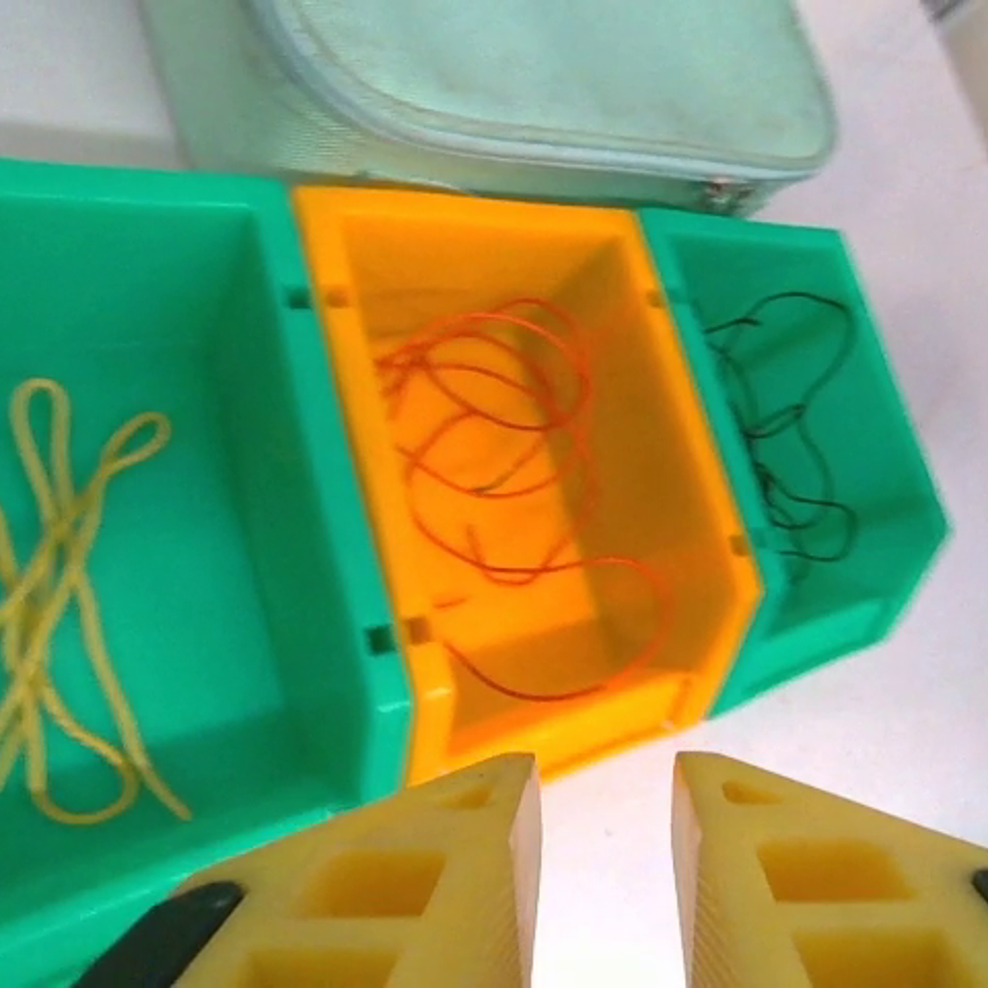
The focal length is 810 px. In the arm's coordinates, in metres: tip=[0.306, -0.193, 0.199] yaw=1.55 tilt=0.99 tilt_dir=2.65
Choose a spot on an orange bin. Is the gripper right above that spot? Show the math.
Orange bin: pixel (634, 632)
Where the gripper would land: (275, 811)
Gap right in the image ~ 0.123 m
Gap up in the image ~ 0.064 m
Image right, in the arm's axes = (cos(yaw), sin(yaw)) = (cos(1.55), sin(1.55)) = (0.021, 1.000)
Image up, in the arm's axes = (-sin(yaw), cos(yaw)) = (-1.000, 0.021)
Move = gap right * image right + gap up * image up = 0.123 * (0.021, 1.000) + 0.064 * (-1.000, 0.021) = (-0.061, 0.124) m
Goal = tip + move = (0.306, -0.193) + (-0.061, 0.124) = (0.245, -0.069) m
Distance to move = sqrt((-0.061)**2 + 0.124**2) = 0.138 m
Lined up (within 0.02 m)? 0.138 >= 0.02, so no
